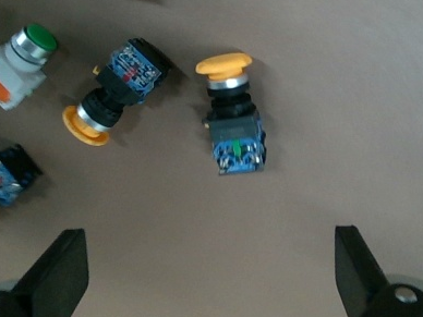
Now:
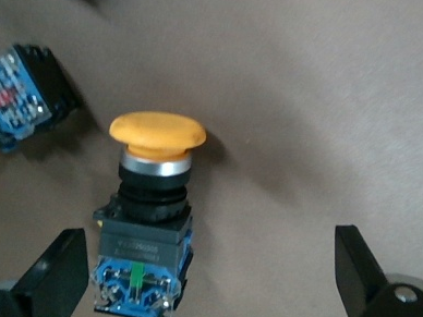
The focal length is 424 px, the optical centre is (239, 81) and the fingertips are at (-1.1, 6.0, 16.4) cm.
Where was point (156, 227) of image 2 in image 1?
[239, 117]
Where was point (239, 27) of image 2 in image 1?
out of view
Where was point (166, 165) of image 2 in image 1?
[233, 80]
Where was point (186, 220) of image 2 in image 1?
[255, 111]
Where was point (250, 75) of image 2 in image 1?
[267, 18]
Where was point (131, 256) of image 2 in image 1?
[230, 137]
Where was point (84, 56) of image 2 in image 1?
[164, 36]
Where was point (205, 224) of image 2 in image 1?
[267, 114]
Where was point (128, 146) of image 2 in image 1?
[209, 76]
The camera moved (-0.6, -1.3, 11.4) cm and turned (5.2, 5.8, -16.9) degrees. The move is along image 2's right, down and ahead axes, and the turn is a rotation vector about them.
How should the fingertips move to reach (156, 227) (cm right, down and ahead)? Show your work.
Match in image 1: (239, 117)
Lens distortion: small
With the camera's turn undone = (239, 117) rotated by (-5.2, -5.8, 16.9) degrees = (180, 148)
Shift in y = 148 - 227 = -79 px
Pixels from centre = 148 - 81 = 67 px
Depth = (focal length · move down - pixels from centre · move ahead) / shift = (424 · (-1.3) - 67 · 11.4) / (-79) = (-551.2 - 763.8) / (-79) = -1315 / (-79) = 16.6 cm
Right of the camera = (x - centre x) · depth / focal length = (156 - 239) · 16.6 / 424 = -3.2 cm
Down from the camera = (y - centre y) · depth / focal length = (227 - 81) · 16.6 / 424 = 5.7 cm
From the fingertips = (right, down, depth) - fingertips = (-3.2, 5.7, 16.6) - (-1.1, 6.0, 16.4) = (-2.1, -0.3, 0.2) cm
Would closing now pinch that exact spot? maybe
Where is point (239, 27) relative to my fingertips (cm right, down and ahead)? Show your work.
Match in image 1: out of view, so can't triangulate
Depth ≈ 18.7 cm
Right of the camera = (x - centre x) · depth / focal length = (239 - 239) · 18.7 / 424 = 0.0 cm
Down from the camera = (y - centre y) · depth / focal length = (27 - 81) · 18.7 / 424 = -2.4 cm
From the fingertips = (right, down, depth) - fingertips = (0.0, -2.4, 18.7) - (-1.1, 6.0, 16.4) = (1.1, -8.4, 2.3) cm
Would closing now pinch that exact spot? no
